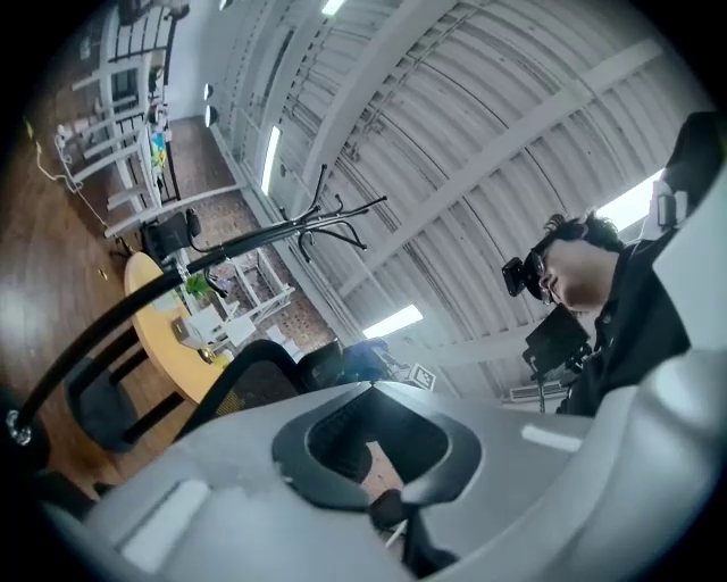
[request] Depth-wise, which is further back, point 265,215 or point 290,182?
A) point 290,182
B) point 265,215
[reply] B
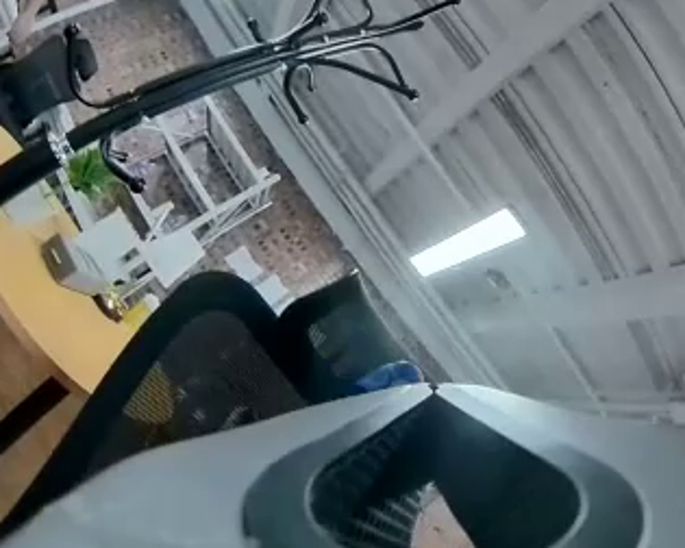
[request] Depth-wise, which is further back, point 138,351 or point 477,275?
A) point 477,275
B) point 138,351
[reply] A
